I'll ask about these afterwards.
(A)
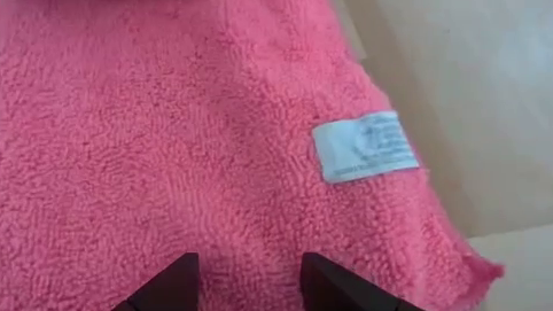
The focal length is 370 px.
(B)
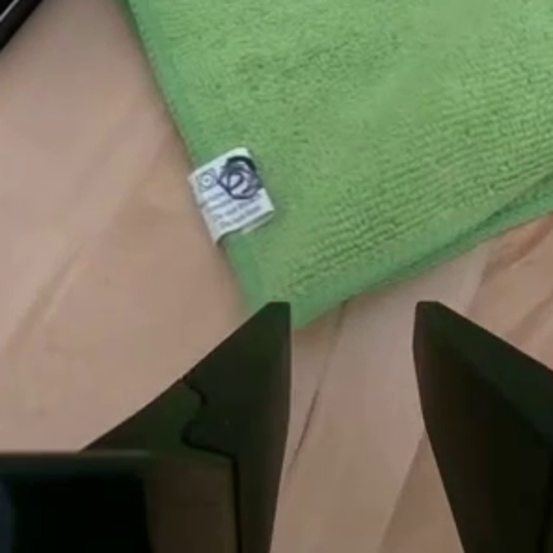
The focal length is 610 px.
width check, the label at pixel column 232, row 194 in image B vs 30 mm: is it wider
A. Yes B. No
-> B. No
